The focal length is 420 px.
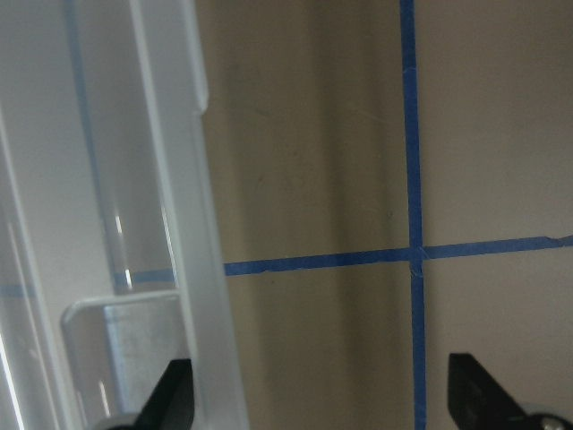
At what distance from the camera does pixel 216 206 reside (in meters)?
0.306

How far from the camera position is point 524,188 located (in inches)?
12.21

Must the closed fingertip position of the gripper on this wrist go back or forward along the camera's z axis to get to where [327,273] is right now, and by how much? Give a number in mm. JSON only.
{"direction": "forward", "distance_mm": 157}

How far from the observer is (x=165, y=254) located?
1.017ft

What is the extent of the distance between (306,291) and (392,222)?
0.084 meters

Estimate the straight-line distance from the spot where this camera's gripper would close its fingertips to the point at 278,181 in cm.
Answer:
16.7

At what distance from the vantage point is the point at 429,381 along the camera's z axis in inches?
13.20

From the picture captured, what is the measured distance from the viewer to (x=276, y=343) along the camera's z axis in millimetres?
326

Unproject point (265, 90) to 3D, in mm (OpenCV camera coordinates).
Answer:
(-16, -89, 293)

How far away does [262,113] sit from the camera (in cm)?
29.5

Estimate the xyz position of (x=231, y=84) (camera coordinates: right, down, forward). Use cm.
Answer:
(-3.9, -9.2, 29.1)

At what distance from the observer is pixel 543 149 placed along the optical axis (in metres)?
0.305

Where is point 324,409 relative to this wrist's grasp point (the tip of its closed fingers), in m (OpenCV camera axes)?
(0.018, 0.099, 0.177)

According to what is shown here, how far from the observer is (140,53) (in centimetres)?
28.5

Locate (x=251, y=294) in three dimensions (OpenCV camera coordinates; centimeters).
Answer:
(-2.8, 6.0, 31.8)

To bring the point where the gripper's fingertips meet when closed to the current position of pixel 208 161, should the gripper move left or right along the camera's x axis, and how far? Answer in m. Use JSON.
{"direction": "left", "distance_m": 0.070}

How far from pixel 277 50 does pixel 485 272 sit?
0.228m

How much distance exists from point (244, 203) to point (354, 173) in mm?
83

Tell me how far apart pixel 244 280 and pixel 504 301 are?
0.203 metres

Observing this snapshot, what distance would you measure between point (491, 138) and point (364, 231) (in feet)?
0.373

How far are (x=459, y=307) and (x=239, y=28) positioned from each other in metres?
0.264

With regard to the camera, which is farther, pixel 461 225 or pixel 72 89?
pixel 461 225

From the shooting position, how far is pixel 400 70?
29.3 centimetres
